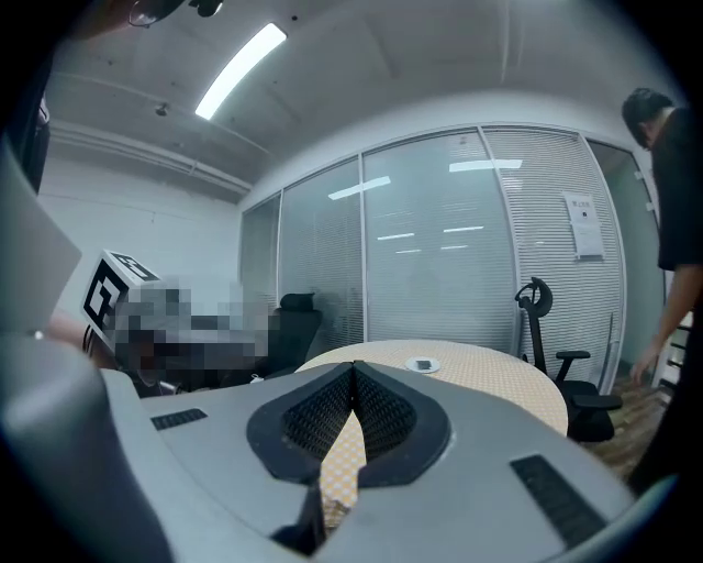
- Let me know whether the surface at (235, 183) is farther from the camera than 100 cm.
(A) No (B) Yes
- B
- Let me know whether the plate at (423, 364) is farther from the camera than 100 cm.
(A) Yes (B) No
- B
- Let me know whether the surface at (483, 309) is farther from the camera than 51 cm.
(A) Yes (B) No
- A
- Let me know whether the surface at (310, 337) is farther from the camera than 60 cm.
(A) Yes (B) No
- A
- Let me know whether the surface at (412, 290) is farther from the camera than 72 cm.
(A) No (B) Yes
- B
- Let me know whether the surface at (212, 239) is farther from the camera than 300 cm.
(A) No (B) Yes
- A
